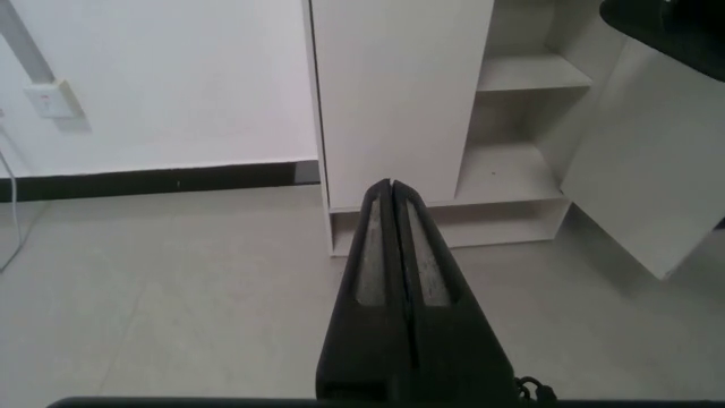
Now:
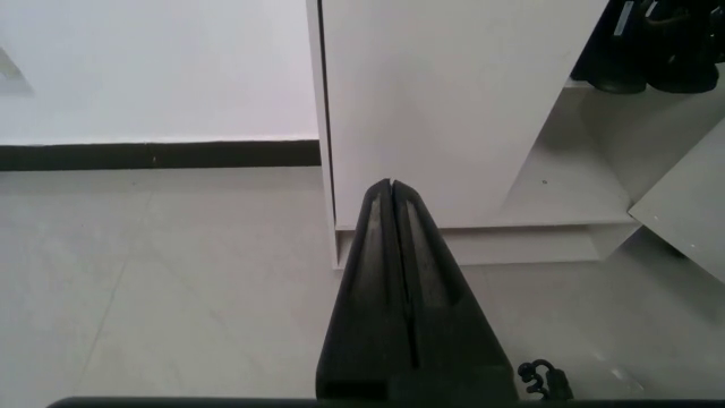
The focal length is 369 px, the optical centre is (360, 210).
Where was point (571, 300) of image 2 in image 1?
[527, 267]
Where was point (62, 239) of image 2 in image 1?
[102, 246]
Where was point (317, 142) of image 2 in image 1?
[315, 160]
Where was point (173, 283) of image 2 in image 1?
[197, 273]
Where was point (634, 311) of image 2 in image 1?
[580, 272]
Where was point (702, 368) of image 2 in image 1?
[636, 309]
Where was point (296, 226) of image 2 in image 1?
[298, 226]
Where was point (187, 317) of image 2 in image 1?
[210, 297]
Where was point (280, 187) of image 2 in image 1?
[283, 199]
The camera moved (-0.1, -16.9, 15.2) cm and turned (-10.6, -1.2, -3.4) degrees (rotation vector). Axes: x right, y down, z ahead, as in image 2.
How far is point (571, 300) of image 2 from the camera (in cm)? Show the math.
In image 1: (527, 267)
Lens distortion: small
With the camera's turn undone = (527, 267) rotated by (10.6, 1.2, 3.4) degrees = (532, 208)
Shift in y = 208 - 300 = -92 px
Pixels from centre = 208 - 210 = -2 px
Depth = (focal length * move down - pixels from centre * move ahead) / shift = (369 * (-16.9) - (-2) * 15.2) / (-92) = (-6236.1 - (-30.4)) / (-92) = -6205.7 / (-92) = 67.5 cm
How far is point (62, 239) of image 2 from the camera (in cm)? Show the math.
In image 1: (102, 246)
Lens distortion: small
With the camera's turn undone = (102, 246) rotated by (10.6, 1.2, 3.4) degrees = (113, 163)
Shift in y = 163 - 239 = -76 px
Pixels from centre = 163 - 210 = -47 px
Depth = (focal length * move down - pixels from centre * move ahead) / shift = (369 * (-16.9) - (-47) * 15.2) / (-76) = (-6236.1 - (-714.4)) / (-76) = -5521.7 / (-76) = 72.7 cm
